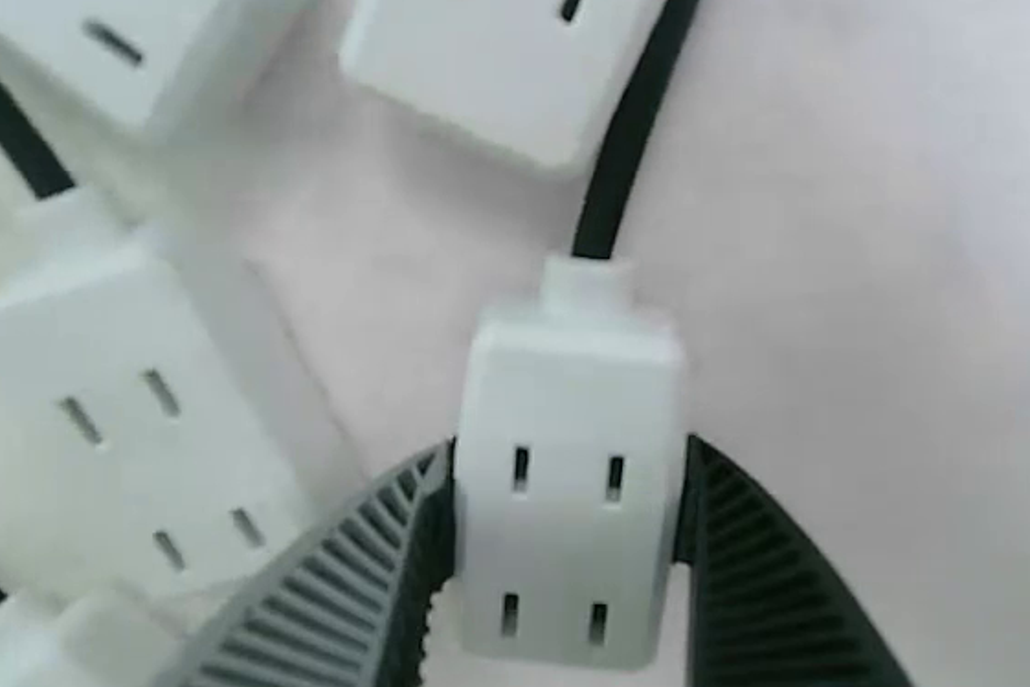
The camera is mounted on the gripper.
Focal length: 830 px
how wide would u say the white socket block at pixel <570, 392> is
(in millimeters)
roughly 28 mm

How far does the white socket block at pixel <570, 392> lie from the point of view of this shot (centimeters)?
roughly 10.0 cm

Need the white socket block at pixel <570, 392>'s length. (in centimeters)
roughly 5.3 cm

